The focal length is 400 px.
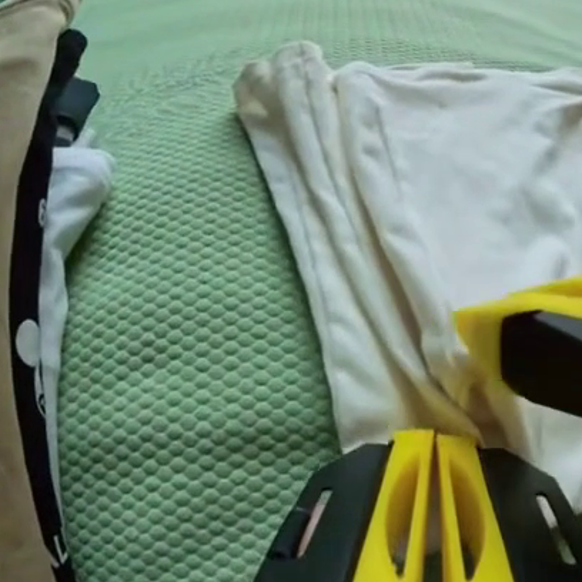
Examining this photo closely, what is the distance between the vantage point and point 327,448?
0.167 metres

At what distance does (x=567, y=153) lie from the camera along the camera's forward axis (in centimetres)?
24.2

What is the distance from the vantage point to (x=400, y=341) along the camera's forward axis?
17.5 cm

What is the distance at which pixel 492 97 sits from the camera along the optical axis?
26.5 centimetres

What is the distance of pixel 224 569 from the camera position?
0.148m

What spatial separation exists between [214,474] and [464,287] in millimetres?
149

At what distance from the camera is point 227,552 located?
0.495 ft

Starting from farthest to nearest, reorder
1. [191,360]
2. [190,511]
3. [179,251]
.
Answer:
[179,251] > [191,360] > [190,511]

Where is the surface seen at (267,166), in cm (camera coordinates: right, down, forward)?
(-1.6, -7.0, 23.4)

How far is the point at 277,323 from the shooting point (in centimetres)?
19.4

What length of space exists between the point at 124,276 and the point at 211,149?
0.094m

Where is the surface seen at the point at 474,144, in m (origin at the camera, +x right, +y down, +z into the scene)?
(0.106, -0.101, 0.245)

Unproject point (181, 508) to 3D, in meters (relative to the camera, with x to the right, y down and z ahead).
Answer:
(-0.053, 0.087, 0.159)

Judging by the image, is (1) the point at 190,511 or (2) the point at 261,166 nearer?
(1) the point at 190,511

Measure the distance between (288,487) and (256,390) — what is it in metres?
0.045

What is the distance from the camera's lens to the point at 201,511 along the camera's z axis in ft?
0.518

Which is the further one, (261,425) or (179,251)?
(179,251)

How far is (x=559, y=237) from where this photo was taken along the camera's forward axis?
0.212m

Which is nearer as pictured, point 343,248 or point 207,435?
point 207,435

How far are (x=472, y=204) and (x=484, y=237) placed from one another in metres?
0.024

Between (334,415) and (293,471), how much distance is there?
3.0 centimetres

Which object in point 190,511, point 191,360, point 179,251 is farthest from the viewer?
point 179,251

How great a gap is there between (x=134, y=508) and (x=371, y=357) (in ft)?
0.412
